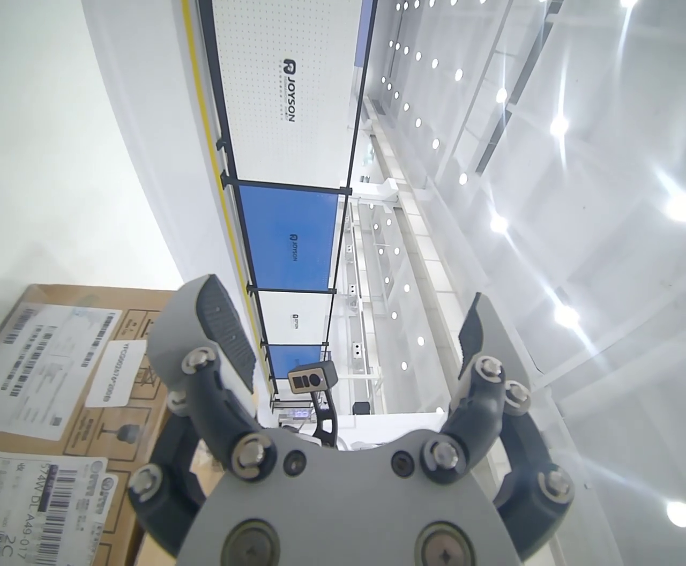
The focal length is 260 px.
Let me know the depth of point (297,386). 35.8 cm
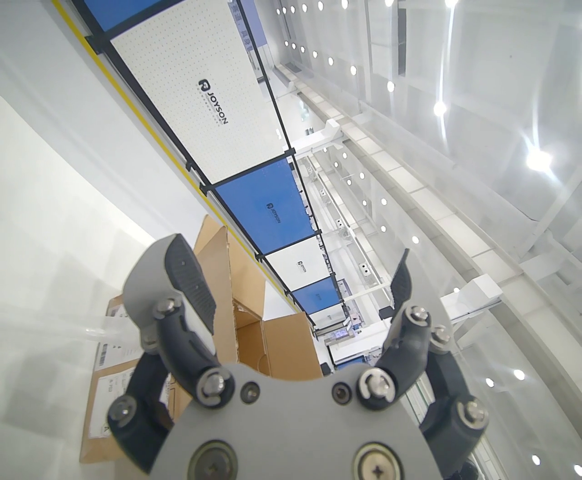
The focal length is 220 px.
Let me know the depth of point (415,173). 984.9 cm
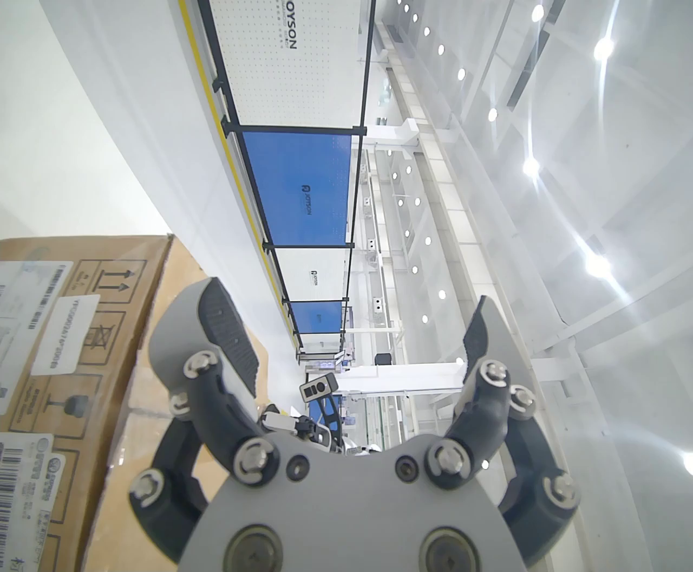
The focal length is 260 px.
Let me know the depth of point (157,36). 122.2 cm
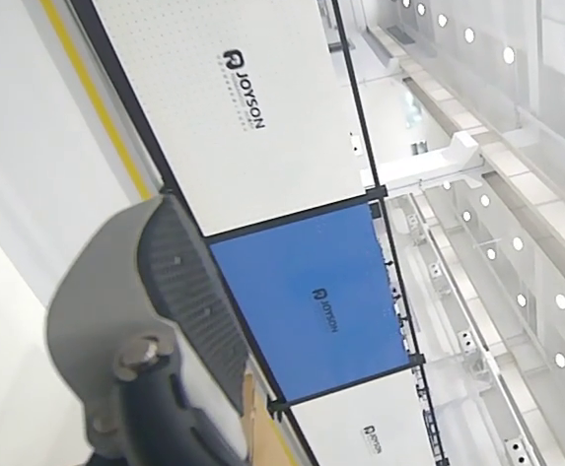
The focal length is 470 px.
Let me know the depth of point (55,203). 194.0 cm
